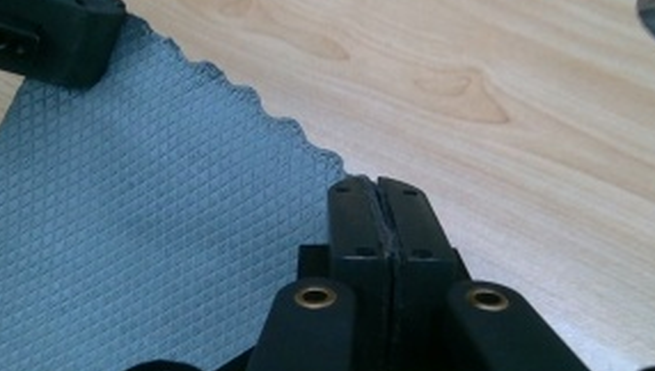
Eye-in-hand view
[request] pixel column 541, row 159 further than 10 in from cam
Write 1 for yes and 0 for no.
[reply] 0
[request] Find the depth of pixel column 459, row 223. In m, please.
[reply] It's about 0.163 m away.
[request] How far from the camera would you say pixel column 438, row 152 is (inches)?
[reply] I'd estimate 7.0 in.
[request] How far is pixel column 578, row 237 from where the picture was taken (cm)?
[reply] The camera is 15.9 cm from pixel column 578, row 237.
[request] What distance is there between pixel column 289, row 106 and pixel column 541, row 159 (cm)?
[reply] I get 9.4 cm.
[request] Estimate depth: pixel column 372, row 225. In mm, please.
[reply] It's about 85 mm away.
